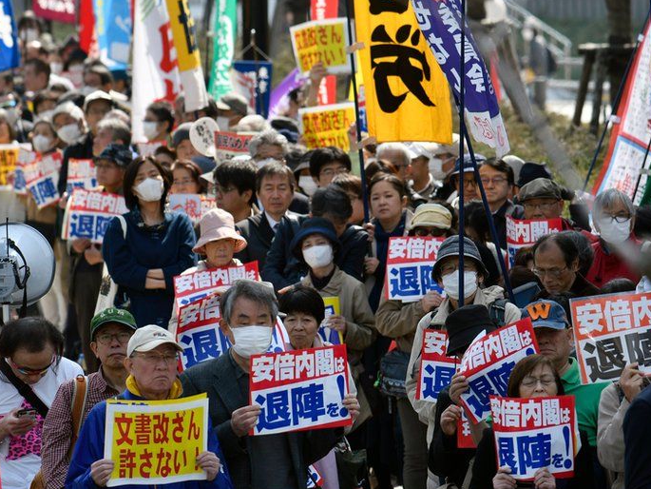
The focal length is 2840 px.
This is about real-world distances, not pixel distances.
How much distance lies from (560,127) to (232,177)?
59.8 ft

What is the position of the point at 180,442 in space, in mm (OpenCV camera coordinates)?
(-547, 745, 10676)

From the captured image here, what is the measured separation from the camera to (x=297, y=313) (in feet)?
44.4

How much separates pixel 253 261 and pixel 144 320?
1.14 meters

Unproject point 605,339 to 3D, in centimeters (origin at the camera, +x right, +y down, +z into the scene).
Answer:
(118, 40, 1196)

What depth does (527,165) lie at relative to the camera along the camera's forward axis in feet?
62.2

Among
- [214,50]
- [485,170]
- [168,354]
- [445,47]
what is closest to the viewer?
[168,354]

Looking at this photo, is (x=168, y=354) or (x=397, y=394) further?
(x=397, y=394)

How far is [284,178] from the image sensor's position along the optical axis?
56.8ft

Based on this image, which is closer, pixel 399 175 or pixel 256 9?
pixel 399 175

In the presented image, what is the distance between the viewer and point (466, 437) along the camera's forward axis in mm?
11958

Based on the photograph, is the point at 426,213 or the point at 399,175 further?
the point at 399,175

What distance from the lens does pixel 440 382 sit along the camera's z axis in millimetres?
13356

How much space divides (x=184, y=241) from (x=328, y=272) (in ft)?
5.87

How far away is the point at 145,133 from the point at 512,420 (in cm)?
1416

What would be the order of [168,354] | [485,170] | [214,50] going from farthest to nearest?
1. [214,50]
2. [485,170]
3. [168,354]

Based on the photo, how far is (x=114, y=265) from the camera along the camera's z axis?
55.8 feet

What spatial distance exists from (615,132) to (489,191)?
3.11 m

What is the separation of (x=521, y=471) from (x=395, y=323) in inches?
165

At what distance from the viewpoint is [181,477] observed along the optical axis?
1067 cm

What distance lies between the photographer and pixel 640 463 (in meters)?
9.69

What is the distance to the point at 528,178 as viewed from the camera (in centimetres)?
1882

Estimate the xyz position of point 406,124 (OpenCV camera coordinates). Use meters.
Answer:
(0.49, -0.72, 17.10)
